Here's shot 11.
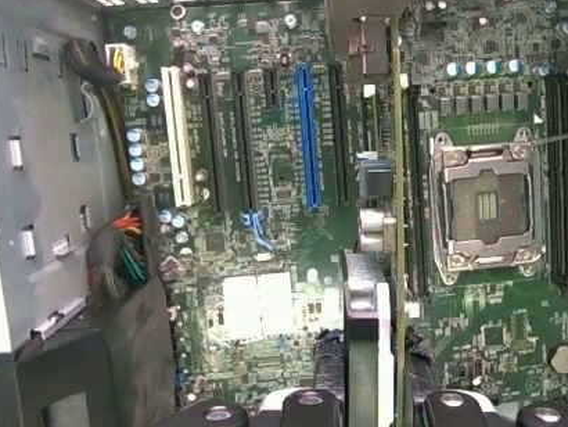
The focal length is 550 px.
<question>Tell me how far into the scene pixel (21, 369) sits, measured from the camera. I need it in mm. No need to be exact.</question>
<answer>roughly 227 millimetres</answer>
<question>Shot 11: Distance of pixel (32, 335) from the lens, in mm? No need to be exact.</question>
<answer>roughly 241 millimetres</answer>
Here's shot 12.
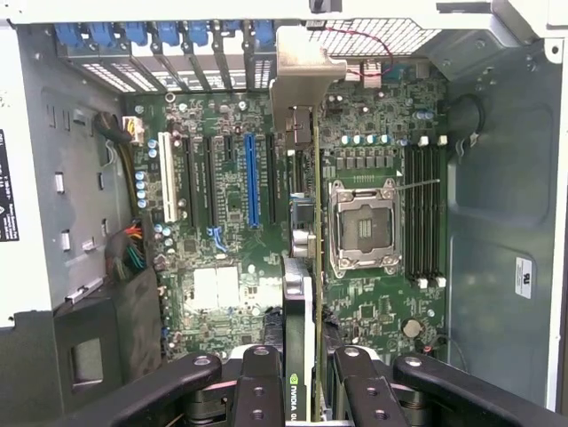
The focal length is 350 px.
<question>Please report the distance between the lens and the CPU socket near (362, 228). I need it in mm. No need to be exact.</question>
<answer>roughly 367 millimetres</answer>
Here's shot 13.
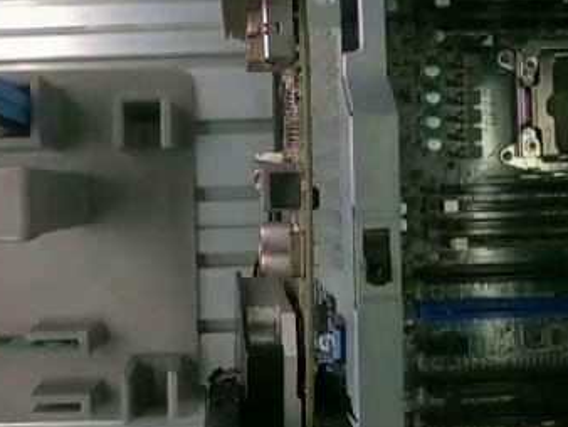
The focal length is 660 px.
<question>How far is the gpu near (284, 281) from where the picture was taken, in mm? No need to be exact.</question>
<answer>roughly 156 millimetres</answer>
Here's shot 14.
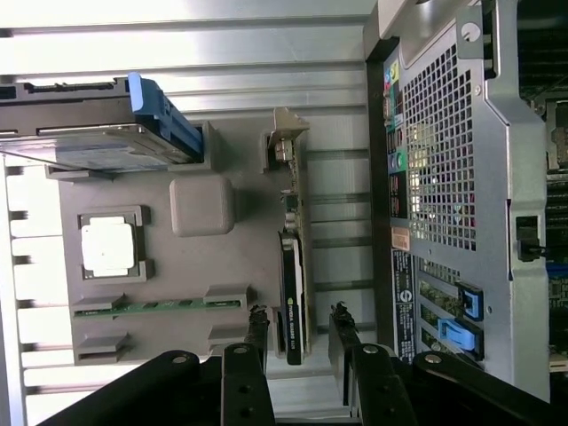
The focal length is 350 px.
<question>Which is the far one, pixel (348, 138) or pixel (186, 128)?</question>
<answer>pixel (348, 138)</answer>
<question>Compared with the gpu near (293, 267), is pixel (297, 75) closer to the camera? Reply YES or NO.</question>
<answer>NO</answer>
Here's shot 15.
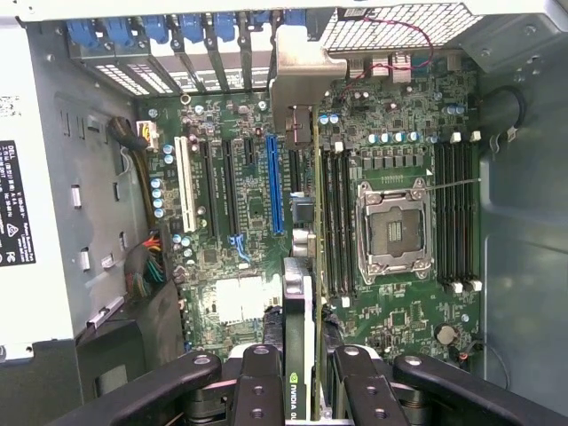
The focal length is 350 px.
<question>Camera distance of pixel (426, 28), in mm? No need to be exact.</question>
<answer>roughly 250 millimetres</answer>
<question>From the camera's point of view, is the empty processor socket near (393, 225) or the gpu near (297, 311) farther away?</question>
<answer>the empty processor socket</answer>
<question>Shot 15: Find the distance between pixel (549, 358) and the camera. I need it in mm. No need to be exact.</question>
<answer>roughly 280 millimetres</answer>
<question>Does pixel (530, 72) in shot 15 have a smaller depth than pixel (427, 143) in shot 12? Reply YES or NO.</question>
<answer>YES</answer>
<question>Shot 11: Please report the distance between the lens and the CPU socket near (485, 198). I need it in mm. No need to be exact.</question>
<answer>roughly 353 millimetres</answer>
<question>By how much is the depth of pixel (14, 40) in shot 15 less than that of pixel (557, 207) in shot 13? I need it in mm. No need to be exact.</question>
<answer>219 millimetres</answer>
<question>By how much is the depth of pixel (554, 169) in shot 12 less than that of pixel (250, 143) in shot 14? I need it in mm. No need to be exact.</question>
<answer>81 millimetres</answer>
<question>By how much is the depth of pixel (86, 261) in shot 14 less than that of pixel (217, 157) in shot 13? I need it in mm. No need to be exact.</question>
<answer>108 millimetres</answer>
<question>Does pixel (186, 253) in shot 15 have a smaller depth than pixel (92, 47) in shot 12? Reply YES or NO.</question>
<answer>NO</answer>
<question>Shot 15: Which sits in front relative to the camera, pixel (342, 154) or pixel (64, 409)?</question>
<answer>pixel (64, 409)</answer>
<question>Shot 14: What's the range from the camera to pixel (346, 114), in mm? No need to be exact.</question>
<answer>roughly 315 millimetres</answer>
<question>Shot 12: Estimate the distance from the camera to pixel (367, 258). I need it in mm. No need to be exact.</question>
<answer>roughly 369 millimetres</answer>
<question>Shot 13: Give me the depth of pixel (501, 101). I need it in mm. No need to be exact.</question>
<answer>roughly 387 millimetres</answer>
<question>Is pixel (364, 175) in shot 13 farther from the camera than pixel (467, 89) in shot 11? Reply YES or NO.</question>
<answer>NO</answer>
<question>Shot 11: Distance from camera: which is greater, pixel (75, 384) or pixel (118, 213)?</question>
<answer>pixel (118, 213)</answer>
